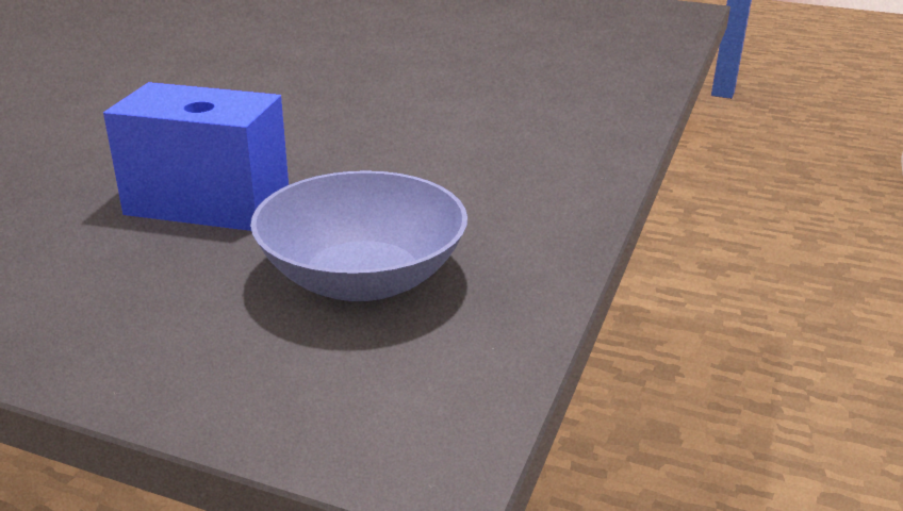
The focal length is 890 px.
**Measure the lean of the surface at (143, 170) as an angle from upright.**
0 degrees

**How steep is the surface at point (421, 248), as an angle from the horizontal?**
39 degrees

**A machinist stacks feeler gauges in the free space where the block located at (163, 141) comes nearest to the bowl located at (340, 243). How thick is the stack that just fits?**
0.028 meters

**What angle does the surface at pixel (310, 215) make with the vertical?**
36 degrees

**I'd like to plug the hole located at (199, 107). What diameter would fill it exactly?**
0.020 meters

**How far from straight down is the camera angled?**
59 degrees

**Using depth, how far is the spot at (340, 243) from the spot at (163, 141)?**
0.133 meters

